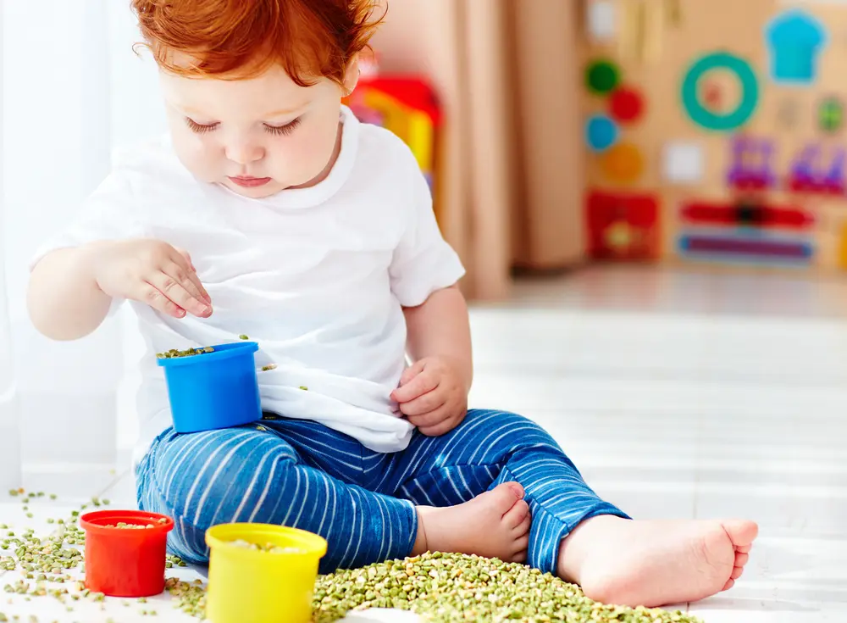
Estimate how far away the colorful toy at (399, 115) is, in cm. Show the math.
Opposite edges: (346, 100), (435, 190)
Real span ≈ 15.6 cm
Span in the image = √((435 - 346)² + (190 - 100)²) = 127 px
Focal length ≈ 2450 px
Depth = focal length × real span / span in the image = 2450 × 15.6 / 127 = 300.9 cm
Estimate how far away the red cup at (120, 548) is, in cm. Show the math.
Opposite edges: (80, 525), (173, 525)
Real span ≈ 5.9 cm
Span in the image = 173 - 80 = 93 px
Depth = focal length × real span / span in the image = 2450 × 5.9 / 93 = 155.4 cm
